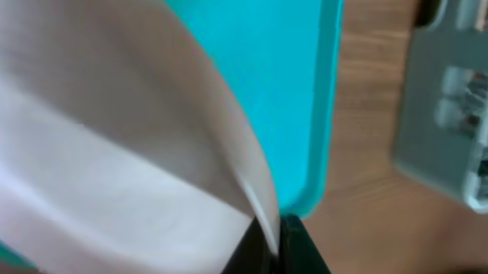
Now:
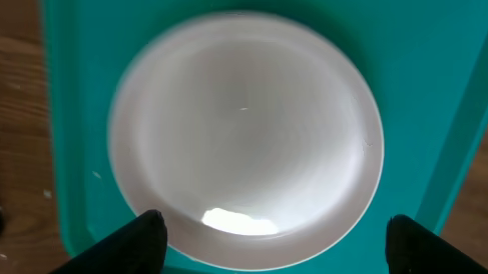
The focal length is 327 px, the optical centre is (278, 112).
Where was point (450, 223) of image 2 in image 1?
[335, 121]
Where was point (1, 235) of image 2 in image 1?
out of view
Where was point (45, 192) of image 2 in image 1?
out of view
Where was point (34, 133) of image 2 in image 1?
out of view
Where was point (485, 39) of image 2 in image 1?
out of view
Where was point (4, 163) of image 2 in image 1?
out of view
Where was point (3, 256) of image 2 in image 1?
out of view
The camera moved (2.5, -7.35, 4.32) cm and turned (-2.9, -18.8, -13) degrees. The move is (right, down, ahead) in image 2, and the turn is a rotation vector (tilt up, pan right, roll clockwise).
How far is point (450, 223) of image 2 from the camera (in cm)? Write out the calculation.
In image 1: (335, 121)
Lens distortion: small
With the camera's turn undone = (335, 121) rotated by (2.9, 18.8, 13) degrees = (454, 132)
Disparity in y = 132 − 223 = -91 px
Pixels from centre = 132 − 112 = 20 px
Depth = (focal length × move down − pixels from centre × move ahead) ÷ disparity = (327 × (-7.35) − 20 × 4.32) ÷ (-91) = (-2403.45 − 86.4) ÷ (-91) = -2489.85 ÷ (-91) = 27.4 cm
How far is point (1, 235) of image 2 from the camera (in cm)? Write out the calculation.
In image 1: out of view, so can't triangulate
Depth ≈ 29.2 cm
